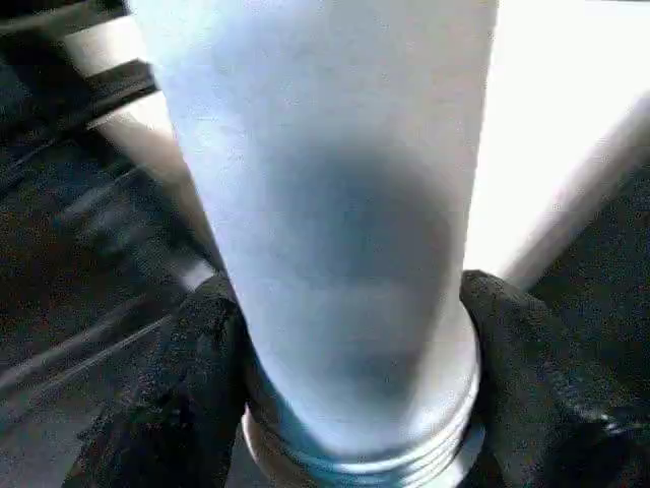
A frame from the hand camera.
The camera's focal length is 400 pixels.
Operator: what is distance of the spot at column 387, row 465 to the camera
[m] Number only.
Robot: 0.077
